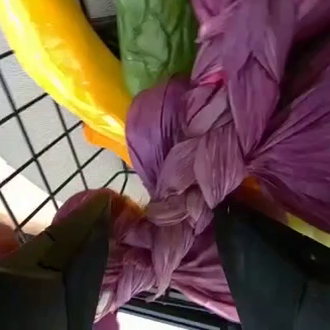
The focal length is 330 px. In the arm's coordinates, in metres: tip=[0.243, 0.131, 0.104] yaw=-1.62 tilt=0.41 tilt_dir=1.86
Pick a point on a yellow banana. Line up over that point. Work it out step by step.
Yellow banana: at (55, 47)
Spot straight below the gripper: (164, 208)
Error right in the picture ≈ -0.072 m
Error up in the picture ≈ 0.040 m
Picture right, in the arm's axes = (cos(yaw), sin(yaw)) = (cos(-1.62), sin(-1.62)) = (-0.049, -0.999)
Picture up, in the arm's axes = (-sin(yaw), cos(yaw)) = (0.999, -0.049)
Move = error right × picture right + error up × picture up = -0.072 × (-0.049, -0.999) + 0.040 × (0.999, -0.049) = (0.043, 0.070) m
Goal = tip + move = (0.243, 0.131) + (0.043, 0.070) = (0.286, 0.201) m
Distance to move = √(0.043² + 0.070²) = 0.082 m
Already lined up (within 0.02 m)? 0.082 ≥ 0.02, so no
